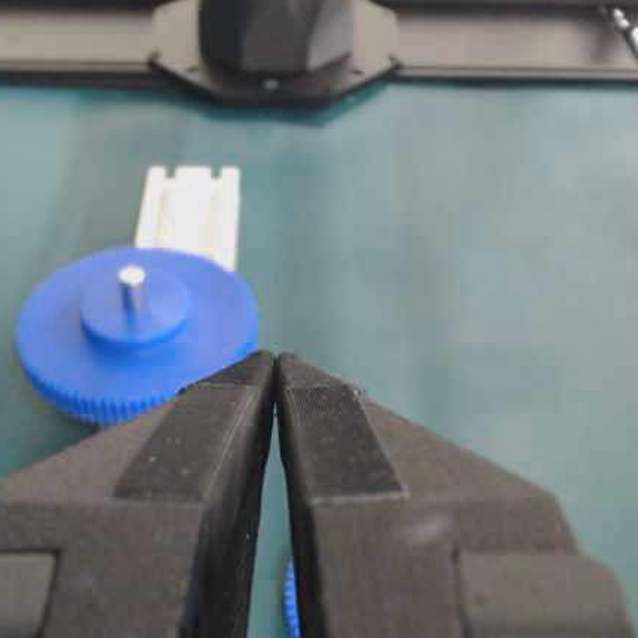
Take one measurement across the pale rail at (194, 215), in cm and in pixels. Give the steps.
True span ≈ 6.3 cm
Edges: (139, 213), (237, 218)
Apparent span = √((237 - 139)² + (218 - 213)²) = 98 px
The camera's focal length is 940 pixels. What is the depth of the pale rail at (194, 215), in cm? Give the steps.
Depth = focal length · true span / apparent span = 940 · 6.3 / 98 = 60.4 cm
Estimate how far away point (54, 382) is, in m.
0.440
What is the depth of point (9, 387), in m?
0.516
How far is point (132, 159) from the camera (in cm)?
70.8
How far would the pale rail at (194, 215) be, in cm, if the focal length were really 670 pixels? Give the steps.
Depth = focal length · true span / apparent span = 670 · 6.3 / 98 = 43.1 cm
